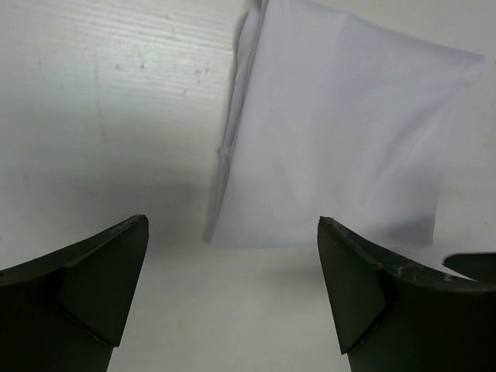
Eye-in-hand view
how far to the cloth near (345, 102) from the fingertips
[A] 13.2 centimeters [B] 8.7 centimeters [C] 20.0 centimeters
[C] 20.0 centimeters
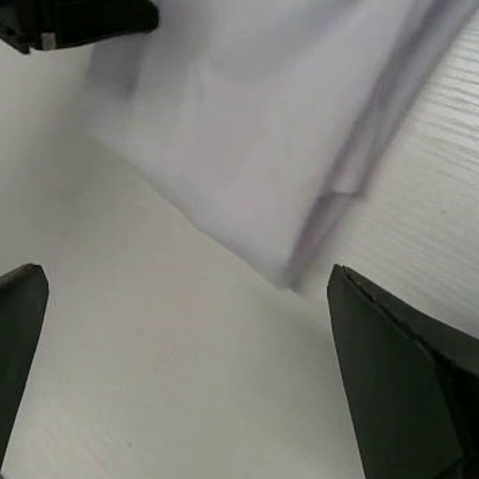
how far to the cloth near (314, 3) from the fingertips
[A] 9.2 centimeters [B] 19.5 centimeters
[B] 19.5 centimeters
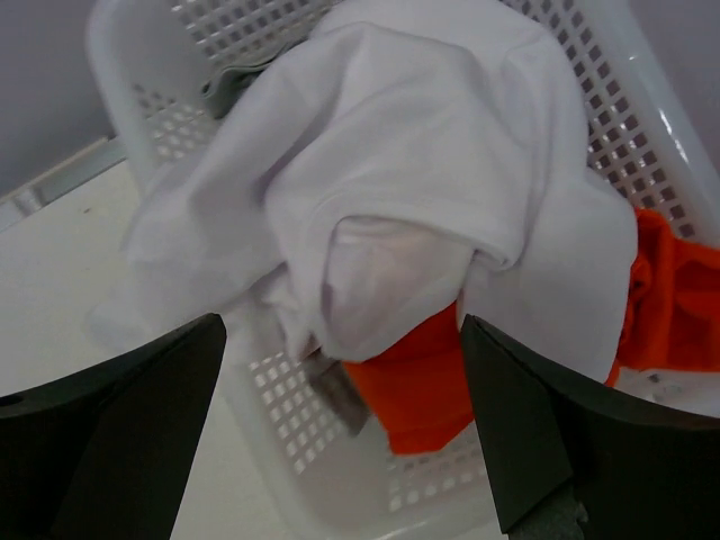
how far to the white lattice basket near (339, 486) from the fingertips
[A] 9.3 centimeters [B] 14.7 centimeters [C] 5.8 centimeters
[B] 14.7 centimeters
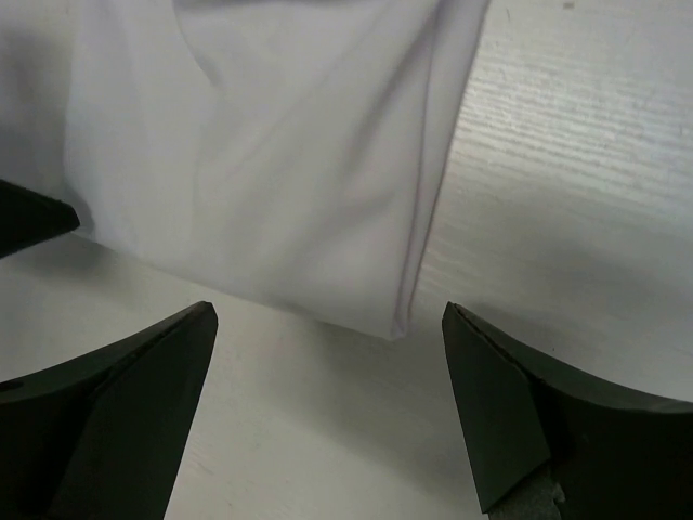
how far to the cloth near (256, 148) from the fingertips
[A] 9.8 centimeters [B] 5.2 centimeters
[A] 9.8 centimeters
